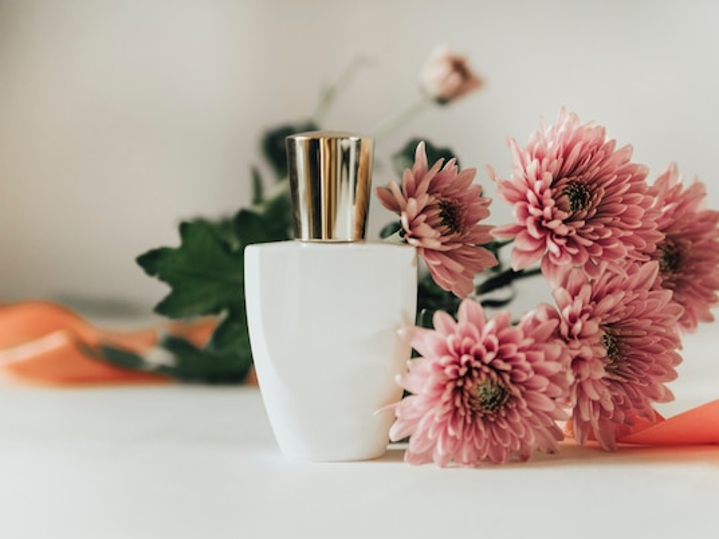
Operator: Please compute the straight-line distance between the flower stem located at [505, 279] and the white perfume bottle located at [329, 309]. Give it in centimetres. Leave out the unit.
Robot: 9.4
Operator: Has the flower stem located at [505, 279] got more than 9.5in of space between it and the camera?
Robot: Yes
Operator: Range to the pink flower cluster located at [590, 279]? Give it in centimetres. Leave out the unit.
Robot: 45.3
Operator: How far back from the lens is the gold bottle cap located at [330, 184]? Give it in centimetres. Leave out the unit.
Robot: 44.7
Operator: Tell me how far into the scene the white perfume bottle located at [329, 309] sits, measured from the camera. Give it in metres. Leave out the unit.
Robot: 0.444
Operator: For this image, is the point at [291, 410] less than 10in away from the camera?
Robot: No
